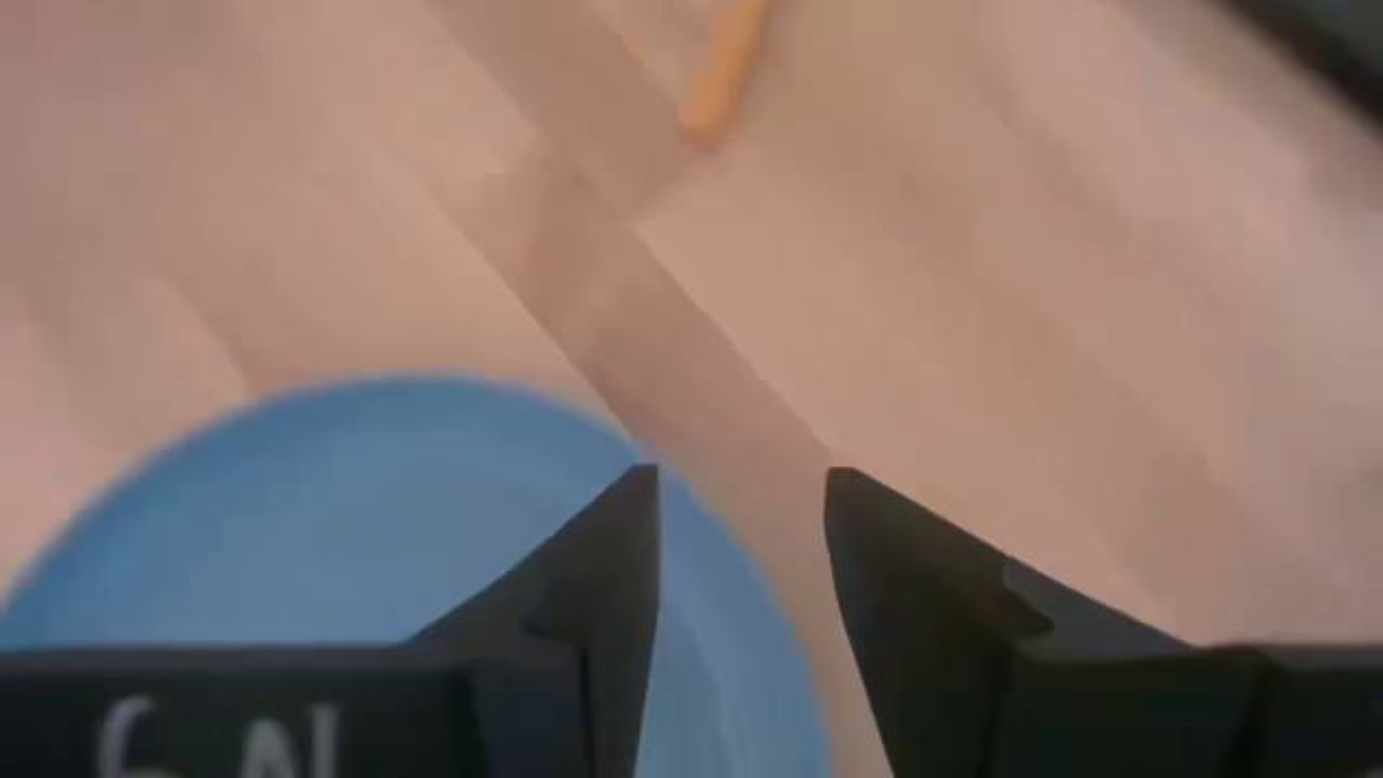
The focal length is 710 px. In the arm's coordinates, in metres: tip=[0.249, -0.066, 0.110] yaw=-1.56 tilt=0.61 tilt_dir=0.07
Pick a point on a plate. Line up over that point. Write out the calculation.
Plate: at (333, 515)
Where the gripper would land: (745, 542)
Gap right in the image ≈ -0.135 m
Gap up in the image ≈ 0.007 m
Image right, in the arm's axes = (cos(yaw), sin(yaw)) = (cos(-1.56), sin(-1.56)) = (0.011, -1.000)
Image up, in the arm's axes = (-sin(yaw), cos(yaw)) = (1.000, 0.011)
Move = gap right · image right + gap up · image up = -0.135 · (0.011, -1.000) + 0.007 · (1.000, 0.011) = (0.006, 0.135) m
Goal = tip + move = (0.249, -0.066) + (0.006, 0.135) = (0.255, 0.069) m
Length of the move = √(0.006² + 0.135²) = 0.135 m
Lined up before moving (within 0.02 m)? 0.135 ≥ 0.02, so no
